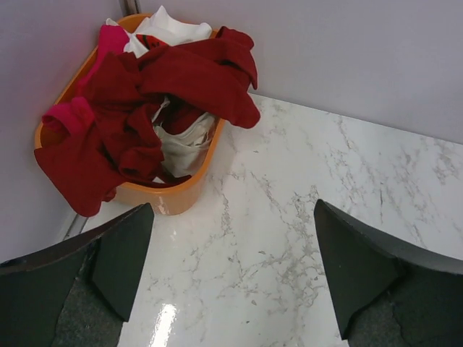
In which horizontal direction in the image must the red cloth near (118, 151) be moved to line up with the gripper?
Right.
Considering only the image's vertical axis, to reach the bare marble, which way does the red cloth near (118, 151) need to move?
Down.
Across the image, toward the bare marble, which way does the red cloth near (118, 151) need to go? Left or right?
Right.
